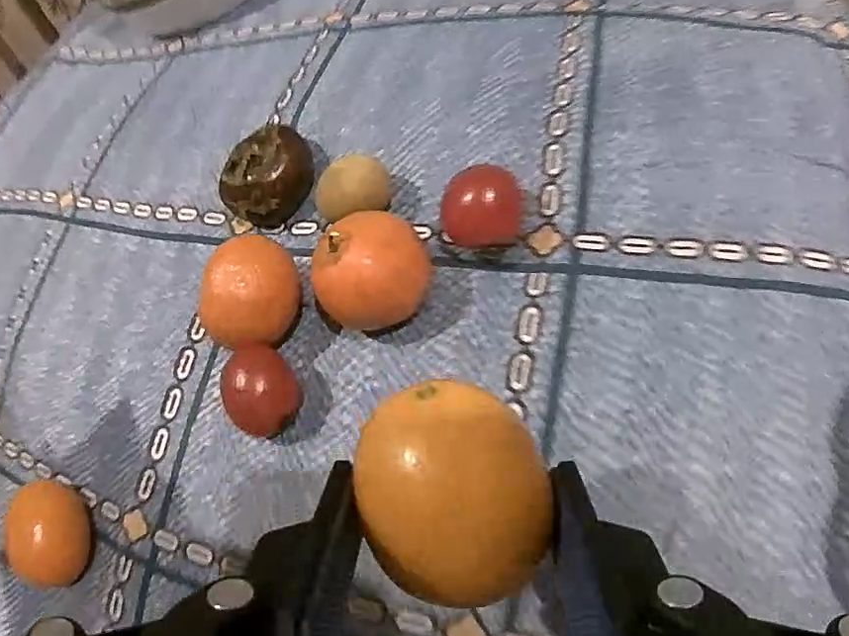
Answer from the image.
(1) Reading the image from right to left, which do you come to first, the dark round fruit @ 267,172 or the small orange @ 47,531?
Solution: the dark round fruit
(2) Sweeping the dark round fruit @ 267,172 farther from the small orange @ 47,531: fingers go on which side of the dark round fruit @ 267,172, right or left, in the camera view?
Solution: left
